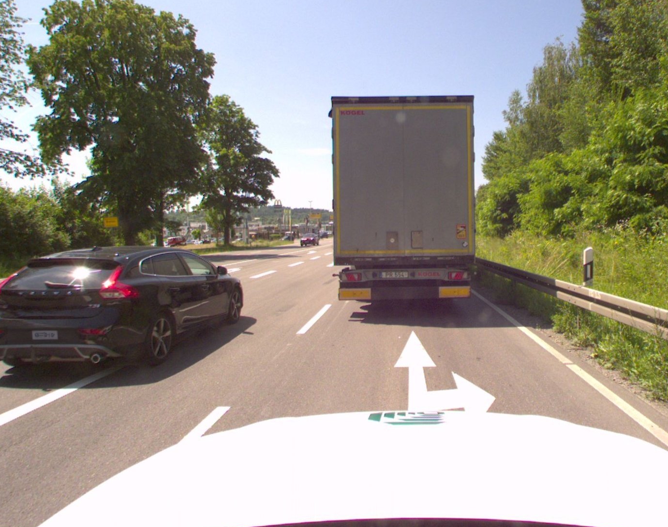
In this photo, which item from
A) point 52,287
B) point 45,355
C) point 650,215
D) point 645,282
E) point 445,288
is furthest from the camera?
point 650,215

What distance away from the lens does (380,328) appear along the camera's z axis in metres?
7.71

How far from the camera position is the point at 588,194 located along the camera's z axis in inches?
685

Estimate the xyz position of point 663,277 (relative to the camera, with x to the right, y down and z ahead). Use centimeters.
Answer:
(681, 29, 882)

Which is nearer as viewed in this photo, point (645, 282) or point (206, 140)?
point (645, 282)

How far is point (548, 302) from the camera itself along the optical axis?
8.47 meters

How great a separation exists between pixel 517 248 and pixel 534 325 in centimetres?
1468

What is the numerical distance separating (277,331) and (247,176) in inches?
2165

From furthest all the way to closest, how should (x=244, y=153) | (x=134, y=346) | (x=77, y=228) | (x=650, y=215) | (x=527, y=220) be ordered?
1. (x=244, y=153)
2. (x=77, y=228)
3. (x=527, y=220)
4. (x=650, y=215)
5. (x=134, y=346)

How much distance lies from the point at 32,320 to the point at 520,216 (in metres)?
26.0

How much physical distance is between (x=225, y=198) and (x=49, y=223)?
76.3ft

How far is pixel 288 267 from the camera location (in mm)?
22131

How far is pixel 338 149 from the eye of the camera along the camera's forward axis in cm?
841

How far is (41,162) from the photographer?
28.5 m

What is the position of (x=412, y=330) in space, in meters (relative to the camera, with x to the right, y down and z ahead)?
(1.34, 1.07, 7.62)

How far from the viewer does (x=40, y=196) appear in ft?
115

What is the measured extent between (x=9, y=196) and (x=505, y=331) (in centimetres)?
3180

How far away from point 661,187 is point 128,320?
13.4 m

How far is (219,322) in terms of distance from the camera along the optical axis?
7931mm

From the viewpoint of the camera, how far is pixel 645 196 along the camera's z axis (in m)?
12.7

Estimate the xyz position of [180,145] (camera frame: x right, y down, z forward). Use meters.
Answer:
(-10.43, -8.19, 34.22)

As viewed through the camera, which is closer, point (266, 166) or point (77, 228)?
point (77, 228)

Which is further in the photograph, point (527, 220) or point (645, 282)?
point (527, 220)
